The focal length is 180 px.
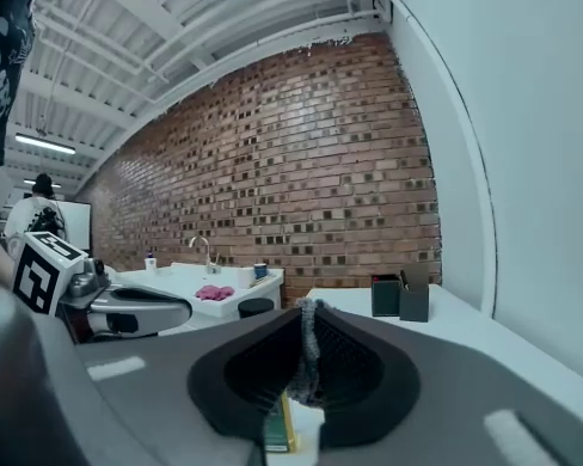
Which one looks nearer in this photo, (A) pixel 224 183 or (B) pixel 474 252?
(B) pixel 474 252

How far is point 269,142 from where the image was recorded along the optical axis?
1.037m

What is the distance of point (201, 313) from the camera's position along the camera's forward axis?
59.3 centimetres

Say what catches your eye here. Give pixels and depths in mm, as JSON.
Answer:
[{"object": "cloth", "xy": [307, 357], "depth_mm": 95}]

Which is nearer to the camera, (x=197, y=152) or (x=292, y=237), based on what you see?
(x=292, y=237)

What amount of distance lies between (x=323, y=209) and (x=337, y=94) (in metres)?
0.703

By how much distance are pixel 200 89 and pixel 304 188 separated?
1.506m

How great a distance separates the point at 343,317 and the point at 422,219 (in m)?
0.883

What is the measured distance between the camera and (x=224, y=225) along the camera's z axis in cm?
116.5

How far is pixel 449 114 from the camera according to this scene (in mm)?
441

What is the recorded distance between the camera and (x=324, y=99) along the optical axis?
903 millimetres

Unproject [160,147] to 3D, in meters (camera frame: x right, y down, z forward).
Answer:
(-1.334, -0.827, 1.513)

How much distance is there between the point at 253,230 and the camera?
42.45 inches

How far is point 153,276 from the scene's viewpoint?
1020 mm

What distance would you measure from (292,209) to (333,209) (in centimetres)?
23.2

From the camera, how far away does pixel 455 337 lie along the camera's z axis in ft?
0.939

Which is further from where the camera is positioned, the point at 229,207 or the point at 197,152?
the point at 197,152

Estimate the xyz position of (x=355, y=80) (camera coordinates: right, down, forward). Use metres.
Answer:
(0.365, -0.916, 0.827)
